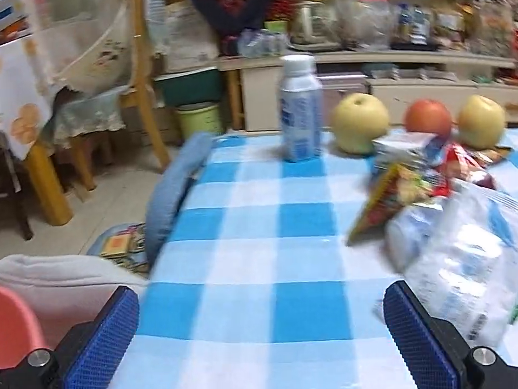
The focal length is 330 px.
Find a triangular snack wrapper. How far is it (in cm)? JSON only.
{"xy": [384, 196], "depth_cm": 25.6}
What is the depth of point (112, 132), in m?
1.720
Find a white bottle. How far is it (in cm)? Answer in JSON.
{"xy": [300, 106], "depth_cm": 39.5}
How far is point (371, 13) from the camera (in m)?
1.169
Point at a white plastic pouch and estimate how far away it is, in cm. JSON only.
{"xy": [476, 255], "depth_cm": 19.6}
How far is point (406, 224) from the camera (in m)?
0.245
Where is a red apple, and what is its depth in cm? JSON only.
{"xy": [427, 117], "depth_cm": 40.0}
